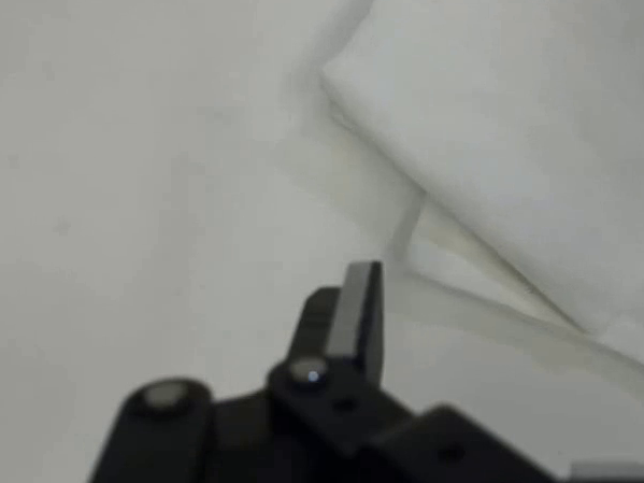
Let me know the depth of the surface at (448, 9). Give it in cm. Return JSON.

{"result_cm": 29.3}

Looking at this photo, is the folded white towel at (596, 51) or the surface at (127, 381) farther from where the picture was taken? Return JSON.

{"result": "surface at (127, 381)"}

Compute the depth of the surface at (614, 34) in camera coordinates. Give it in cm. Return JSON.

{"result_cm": 26.5}

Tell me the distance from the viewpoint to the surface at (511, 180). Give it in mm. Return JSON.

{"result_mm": 283}

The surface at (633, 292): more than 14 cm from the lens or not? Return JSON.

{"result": true}

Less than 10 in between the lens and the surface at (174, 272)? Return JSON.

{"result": false}

